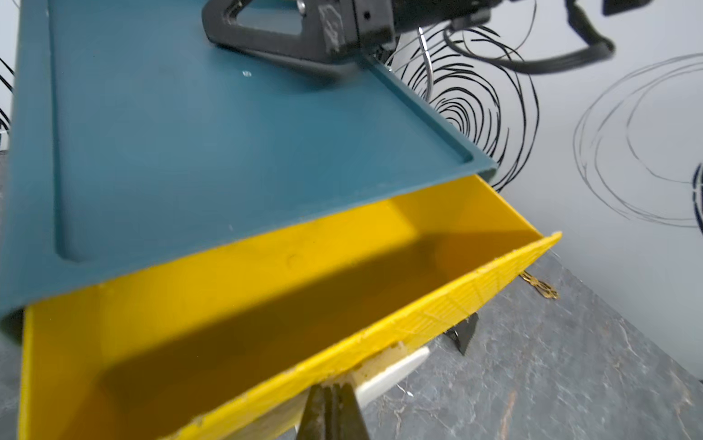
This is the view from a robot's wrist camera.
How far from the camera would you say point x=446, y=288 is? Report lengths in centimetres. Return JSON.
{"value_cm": 10.2}
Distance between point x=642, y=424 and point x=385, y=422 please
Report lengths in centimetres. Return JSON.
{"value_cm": 29.1}
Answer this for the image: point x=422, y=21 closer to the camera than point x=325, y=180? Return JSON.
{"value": false}
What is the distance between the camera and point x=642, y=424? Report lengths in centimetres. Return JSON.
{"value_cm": 34.7}
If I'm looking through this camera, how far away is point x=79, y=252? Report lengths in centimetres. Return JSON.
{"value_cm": 7.7}
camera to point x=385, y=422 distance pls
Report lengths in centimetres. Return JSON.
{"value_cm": 27.7}
